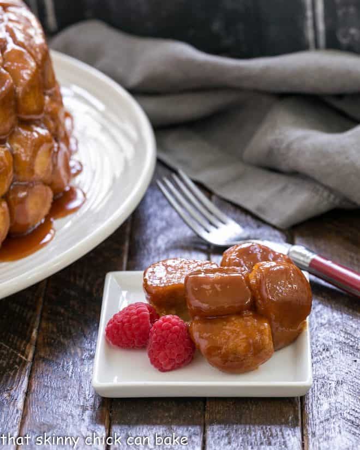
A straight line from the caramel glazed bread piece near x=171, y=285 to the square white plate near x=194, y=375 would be 4.6 centimetres long.
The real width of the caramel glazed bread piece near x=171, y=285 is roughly 2.8 centimetres.
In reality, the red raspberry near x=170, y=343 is 2.1 centimetres wide.
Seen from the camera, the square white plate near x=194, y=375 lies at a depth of 49.0 centimetres.
